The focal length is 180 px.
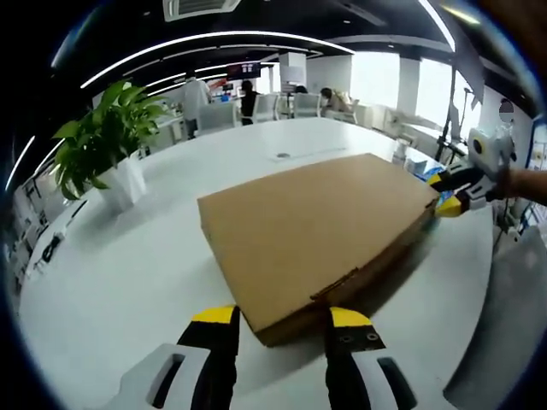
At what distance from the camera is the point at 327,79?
4.17 meters

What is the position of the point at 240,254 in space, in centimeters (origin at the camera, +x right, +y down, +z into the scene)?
(-3.0, 2.1, 12.5)

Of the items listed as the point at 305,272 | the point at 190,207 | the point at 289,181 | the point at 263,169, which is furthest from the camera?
the point at 263,169

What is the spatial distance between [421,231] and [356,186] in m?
0.20

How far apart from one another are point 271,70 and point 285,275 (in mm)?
6958

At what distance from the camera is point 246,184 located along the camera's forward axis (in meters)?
0.19

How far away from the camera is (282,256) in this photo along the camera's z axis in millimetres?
122

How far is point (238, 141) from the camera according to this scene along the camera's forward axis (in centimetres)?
66.4

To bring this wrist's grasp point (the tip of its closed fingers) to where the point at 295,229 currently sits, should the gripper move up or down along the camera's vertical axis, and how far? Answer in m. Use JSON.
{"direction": "up", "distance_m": 0.046}

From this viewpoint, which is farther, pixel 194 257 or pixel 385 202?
pixel 194 257

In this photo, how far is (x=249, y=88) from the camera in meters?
2.08

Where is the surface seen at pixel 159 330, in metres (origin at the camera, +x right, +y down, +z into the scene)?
(-0.151, 0.131, 0.153)

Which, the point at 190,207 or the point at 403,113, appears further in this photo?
the point at 403,113

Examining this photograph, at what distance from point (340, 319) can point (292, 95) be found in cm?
349.9

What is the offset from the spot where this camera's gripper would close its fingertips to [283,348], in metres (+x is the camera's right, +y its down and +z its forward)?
(0.003, 0.075, 0.027)

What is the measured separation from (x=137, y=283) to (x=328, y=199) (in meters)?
0.29

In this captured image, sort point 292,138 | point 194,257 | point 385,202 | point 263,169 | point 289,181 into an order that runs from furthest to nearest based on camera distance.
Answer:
point 292,138 → point 263,169 → point 194,257 → point 289,181 → point 385,202

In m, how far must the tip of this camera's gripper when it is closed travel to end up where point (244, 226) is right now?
0.06

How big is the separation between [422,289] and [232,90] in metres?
6.61

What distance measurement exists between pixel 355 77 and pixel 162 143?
508.0cm

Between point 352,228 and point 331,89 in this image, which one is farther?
point 331,89

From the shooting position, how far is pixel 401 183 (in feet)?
0.66

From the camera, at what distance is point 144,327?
0.15 m

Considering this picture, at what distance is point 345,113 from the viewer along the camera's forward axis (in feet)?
8.96

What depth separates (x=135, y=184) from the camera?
356 millimetres

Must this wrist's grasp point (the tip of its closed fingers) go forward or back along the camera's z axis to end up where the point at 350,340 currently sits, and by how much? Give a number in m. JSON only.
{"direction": "back", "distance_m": 0.058}

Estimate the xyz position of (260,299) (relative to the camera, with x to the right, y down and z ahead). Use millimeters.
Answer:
(-13, 44, 99)
